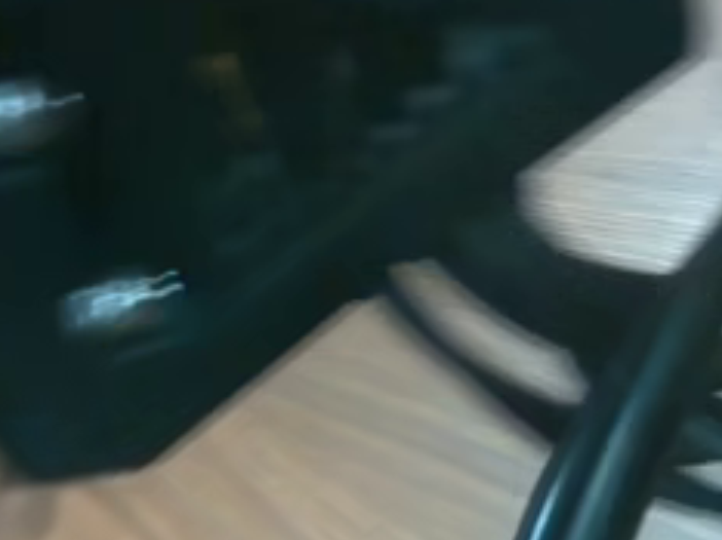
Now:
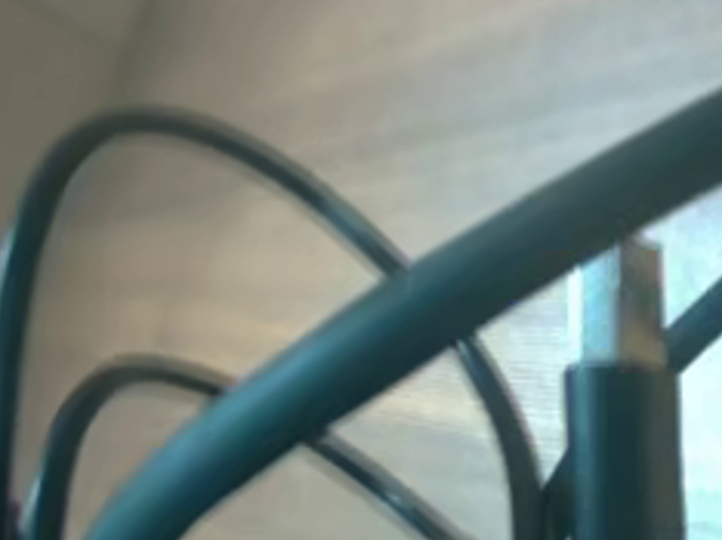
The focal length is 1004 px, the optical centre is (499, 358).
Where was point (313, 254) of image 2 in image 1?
hidden
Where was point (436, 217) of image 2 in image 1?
hidden
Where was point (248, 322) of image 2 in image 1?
hidden
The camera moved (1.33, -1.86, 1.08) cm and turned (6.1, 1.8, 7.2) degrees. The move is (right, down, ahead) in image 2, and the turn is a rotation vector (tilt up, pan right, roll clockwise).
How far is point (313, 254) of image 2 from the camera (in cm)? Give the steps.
In image 1: hidden, so can't triangulate
Estimated depth ≈ 53.8 cm
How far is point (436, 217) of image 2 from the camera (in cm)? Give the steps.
In image 1: hidden, so can't triangulate
Estimated depth ≈ 47.0 cm
